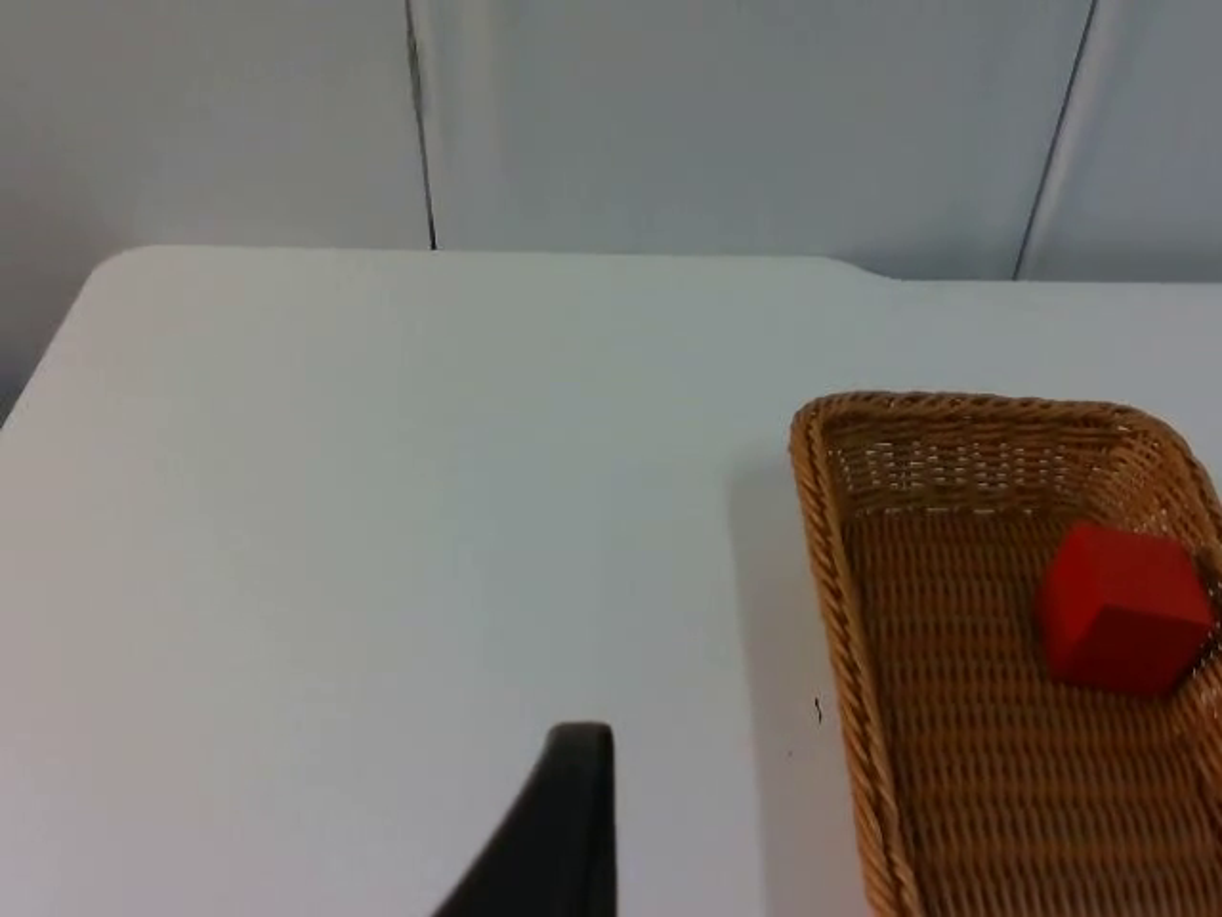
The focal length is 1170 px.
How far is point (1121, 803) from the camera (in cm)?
10.6
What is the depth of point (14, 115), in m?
0.703
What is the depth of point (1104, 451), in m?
0.575
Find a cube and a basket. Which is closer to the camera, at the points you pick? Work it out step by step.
Cube: at (1125, 604), depth ≈ 47.2 cm
Basket: at (955, 405), depth ≈ 56.7 cm
Comparison: 47.2 < 56.7
Closer: cube
